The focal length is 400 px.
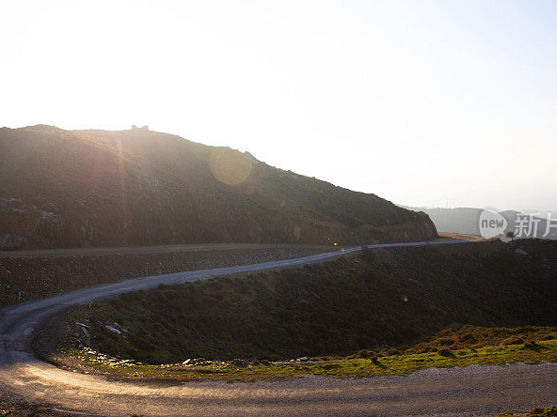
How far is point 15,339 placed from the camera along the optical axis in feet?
71.5

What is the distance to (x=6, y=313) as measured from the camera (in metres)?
26.0

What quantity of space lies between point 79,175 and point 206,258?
18.0 metres

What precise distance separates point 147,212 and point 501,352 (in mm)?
39915

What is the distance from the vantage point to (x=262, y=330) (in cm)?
3121

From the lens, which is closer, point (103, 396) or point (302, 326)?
point (103, 396)

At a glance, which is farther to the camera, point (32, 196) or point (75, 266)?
point (32, 196)

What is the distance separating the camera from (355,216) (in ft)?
243

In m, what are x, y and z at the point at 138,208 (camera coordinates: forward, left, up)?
(47.93, 16.06, -0.14)

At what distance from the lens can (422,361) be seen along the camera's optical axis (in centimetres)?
1980

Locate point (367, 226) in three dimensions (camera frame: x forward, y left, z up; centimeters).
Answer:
(7113, -1617, -339)

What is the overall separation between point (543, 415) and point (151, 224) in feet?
142

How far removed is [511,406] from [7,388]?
1926cm

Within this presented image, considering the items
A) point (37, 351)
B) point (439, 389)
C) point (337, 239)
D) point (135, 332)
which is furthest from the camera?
point (337, 239)

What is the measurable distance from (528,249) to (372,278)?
4266 centimetres

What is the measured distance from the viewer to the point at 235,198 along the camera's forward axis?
6373 centimetres

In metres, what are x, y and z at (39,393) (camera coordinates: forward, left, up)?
(16.02, 9.18, -7.22)

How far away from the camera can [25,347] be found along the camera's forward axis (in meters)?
20.9

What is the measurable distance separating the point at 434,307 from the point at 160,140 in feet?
181

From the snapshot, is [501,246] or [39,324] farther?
[501,246]

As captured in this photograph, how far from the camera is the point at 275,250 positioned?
52.1 meters

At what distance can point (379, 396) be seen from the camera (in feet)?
49.6

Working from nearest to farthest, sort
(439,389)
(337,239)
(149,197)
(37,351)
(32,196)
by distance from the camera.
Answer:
(439,389) < (37,351) < (32,196) < (149,197) < (337,239)
